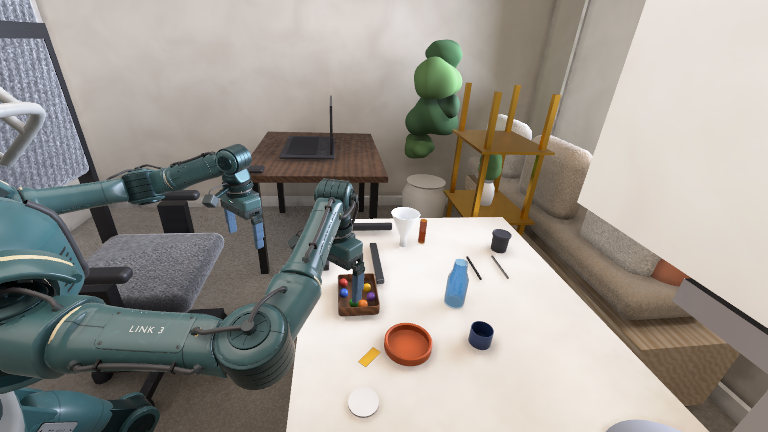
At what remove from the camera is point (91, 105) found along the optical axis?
8.914ft

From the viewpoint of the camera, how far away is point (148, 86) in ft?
8.891

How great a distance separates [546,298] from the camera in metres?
1.107

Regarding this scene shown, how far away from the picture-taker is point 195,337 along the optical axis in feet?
1.333

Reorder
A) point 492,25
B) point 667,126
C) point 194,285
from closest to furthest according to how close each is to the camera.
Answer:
point 667,126, point 194,285, point 492,25

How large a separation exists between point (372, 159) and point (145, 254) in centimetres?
141.4

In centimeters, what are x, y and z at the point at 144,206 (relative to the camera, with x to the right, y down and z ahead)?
(-218.1, -8.7, 309.6)

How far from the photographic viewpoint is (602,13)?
2284mm

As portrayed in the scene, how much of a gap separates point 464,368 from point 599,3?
2656 mm

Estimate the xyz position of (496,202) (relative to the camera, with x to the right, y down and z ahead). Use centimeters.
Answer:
(61.3, -7.4, 185.2)

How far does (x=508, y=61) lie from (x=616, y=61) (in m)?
0.979

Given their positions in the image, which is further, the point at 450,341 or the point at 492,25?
the point at 492,25

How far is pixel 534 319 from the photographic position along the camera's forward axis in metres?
1.017

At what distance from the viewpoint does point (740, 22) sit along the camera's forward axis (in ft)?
1.676

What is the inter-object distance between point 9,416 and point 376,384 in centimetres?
67.6

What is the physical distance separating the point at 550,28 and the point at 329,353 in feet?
10.588

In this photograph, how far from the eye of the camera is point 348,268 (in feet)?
2.157

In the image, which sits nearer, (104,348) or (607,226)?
(104,348)

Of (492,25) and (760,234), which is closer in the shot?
(760,234)

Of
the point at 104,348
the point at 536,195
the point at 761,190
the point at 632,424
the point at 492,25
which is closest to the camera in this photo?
the point at 104,348

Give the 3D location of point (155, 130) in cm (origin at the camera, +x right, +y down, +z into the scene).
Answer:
(-192.5, -72.0, 286.4)

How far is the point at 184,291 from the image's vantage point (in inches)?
50.73

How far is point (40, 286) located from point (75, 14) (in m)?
3.083
